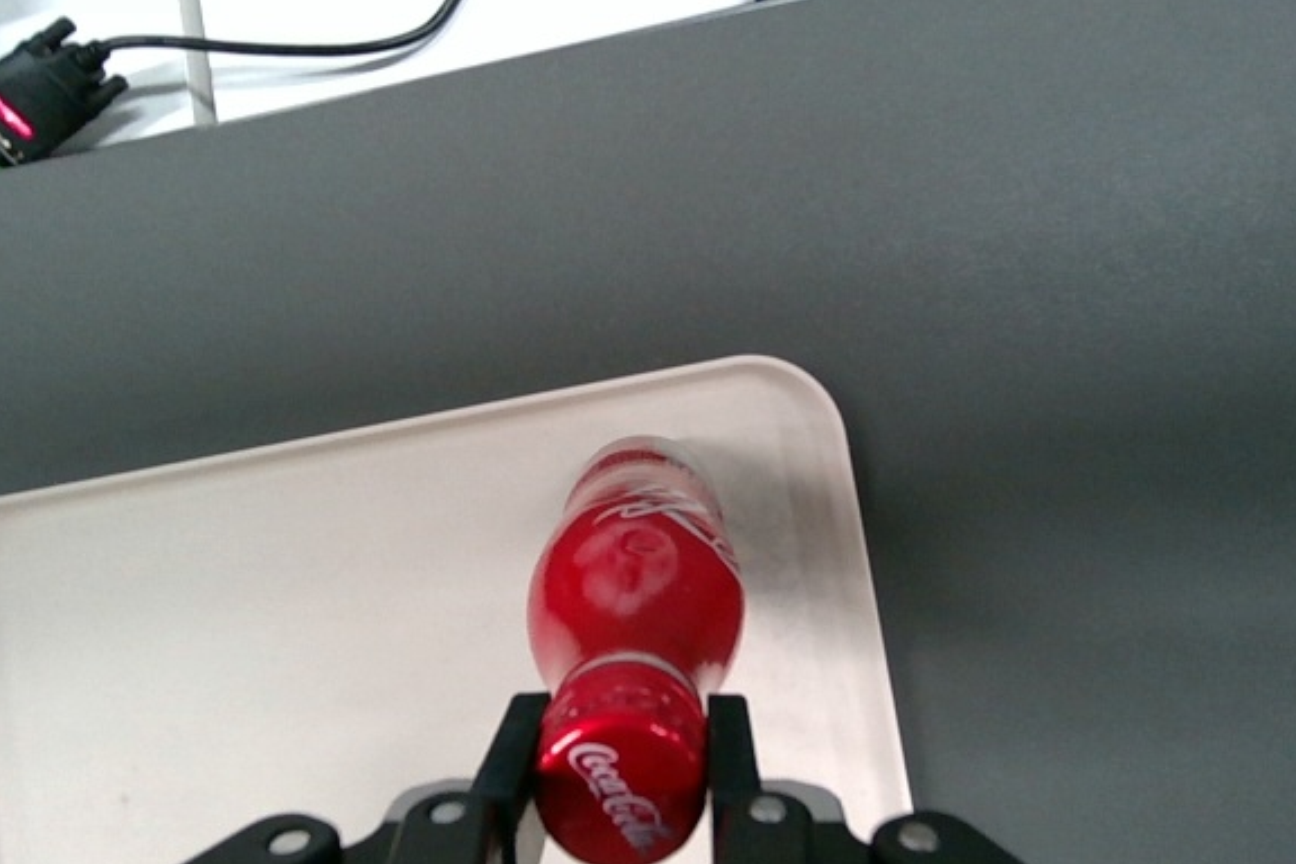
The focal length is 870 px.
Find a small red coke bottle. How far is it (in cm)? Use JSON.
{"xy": [633, 608], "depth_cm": 17.3}
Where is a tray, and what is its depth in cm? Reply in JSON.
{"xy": [194, 649], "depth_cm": 34.3}
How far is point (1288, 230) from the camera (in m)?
0.304
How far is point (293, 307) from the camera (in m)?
0.343
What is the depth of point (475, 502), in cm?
33.2
